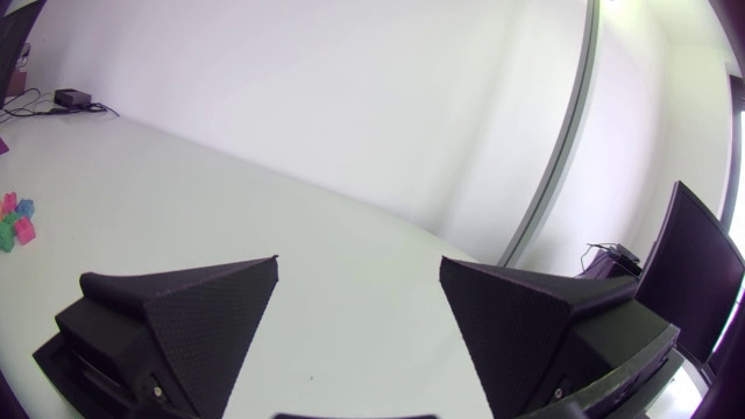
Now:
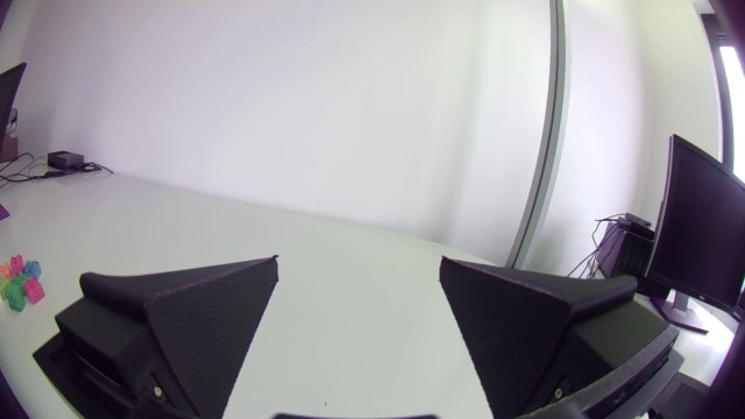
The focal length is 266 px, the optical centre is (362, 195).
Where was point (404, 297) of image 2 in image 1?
[396, 283]
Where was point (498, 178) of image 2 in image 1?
[502, 183]
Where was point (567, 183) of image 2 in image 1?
[567, 201]
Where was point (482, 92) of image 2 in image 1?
[502, 96]
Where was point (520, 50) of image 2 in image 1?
[547, 63]
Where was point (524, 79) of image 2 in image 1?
[545, 92]
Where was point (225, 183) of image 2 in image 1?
[231, 141]
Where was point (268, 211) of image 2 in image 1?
[270, 176]
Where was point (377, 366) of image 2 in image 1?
[364, 348]
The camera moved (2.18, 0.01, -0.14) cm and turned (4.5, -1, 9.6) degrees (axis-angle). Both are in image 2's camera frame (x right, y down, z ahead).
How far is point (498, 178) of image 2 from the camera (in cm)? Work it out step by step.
Same point in image 1: (502, 183)
Lens distortion: too large to triangulate
Depth by eye ≈ 81.8 cm
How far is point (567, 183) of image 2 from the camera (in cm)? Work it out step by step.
Same point in image 1: (567, 201)
Lens distortion: too large to triangulate
Depth by eye ≈ 83.3 cm
